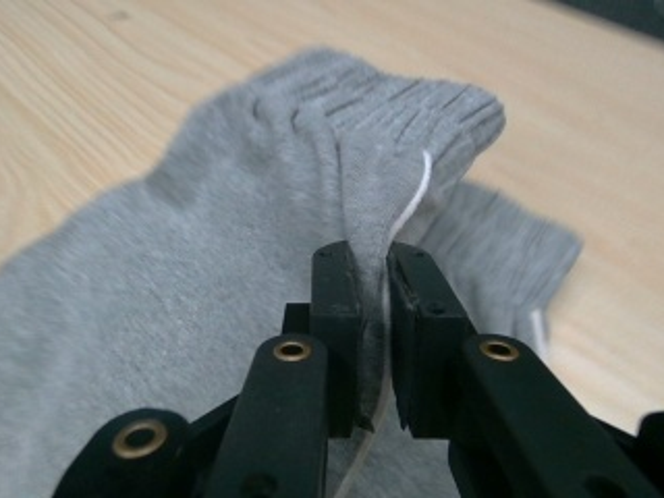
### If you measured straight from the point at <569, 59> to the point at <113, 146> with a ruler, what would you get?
11.1 in

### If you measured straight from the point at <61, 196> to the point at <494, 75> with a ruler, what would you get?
10.0 in

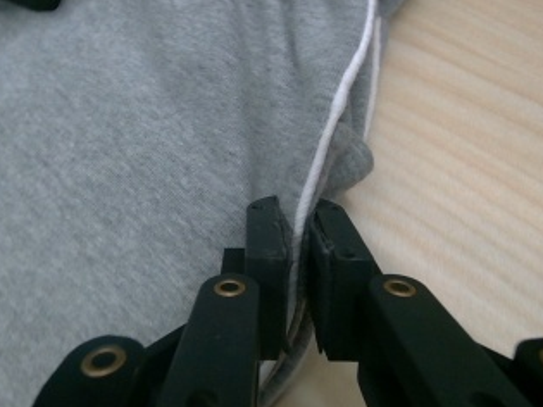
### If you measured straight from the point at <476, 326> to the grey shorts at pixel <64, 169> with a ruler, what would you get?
5.1 in

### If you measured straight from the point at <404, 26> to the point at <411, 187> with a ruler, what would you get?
2.9 in

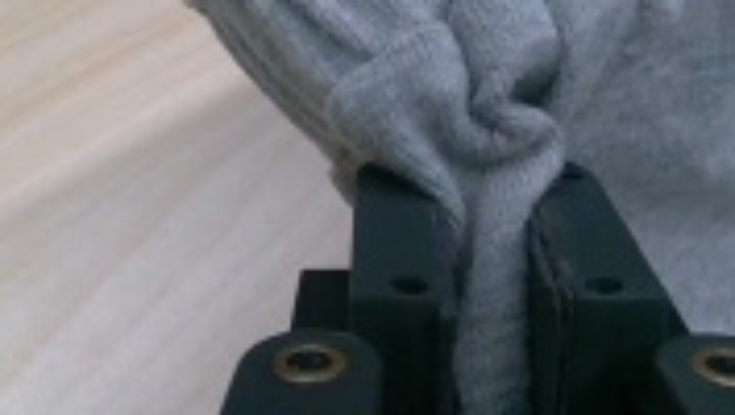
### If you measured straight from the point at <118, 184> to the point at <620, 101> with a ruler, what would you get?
5.9 in

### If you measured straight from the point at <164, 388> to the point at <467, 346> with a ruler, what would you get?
4.8 in

